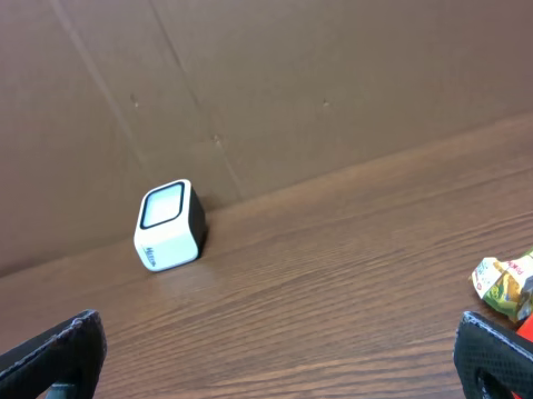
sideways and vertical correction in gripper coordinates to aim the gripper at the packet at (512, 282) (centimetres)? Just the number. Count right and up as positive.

[+16.2, -8.6]

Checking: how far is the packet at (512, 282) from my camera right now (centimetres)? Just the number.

25.0

